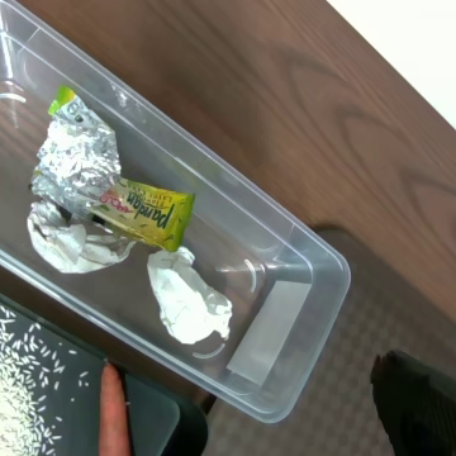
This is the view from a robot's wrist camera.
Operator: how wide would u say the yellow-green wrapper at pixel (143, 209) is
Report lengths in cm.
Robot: 6.8 cm.
